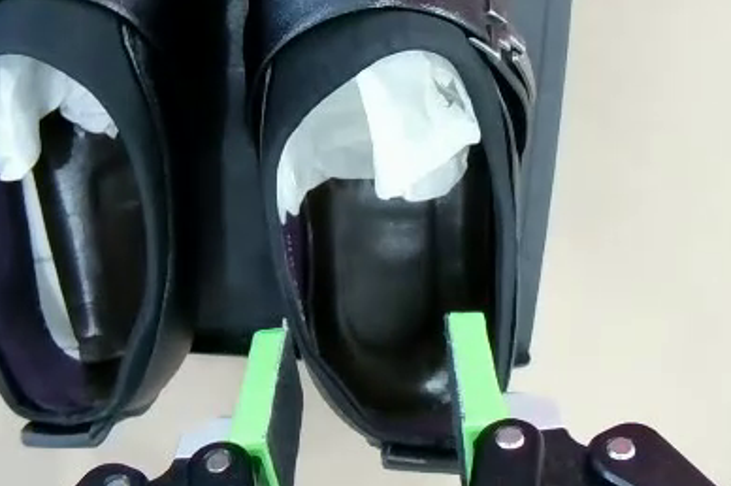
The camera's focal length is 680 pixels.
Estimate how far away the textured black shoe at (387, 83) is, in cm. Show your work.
True span ≈ 7.1 cm
Edges: (254, 88), (532, 78)
Span in the image = sqrt((532 - 254)^2 + (88 - 78)^2) = 278 px
Distance from the camera = focal length * true span / span in the image = 680 * 7.1 / 278 = 17.4 cm
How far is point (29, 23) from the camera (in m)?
0.146
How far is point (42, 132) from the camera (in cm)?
21.1
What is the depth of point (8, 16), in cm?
14.7
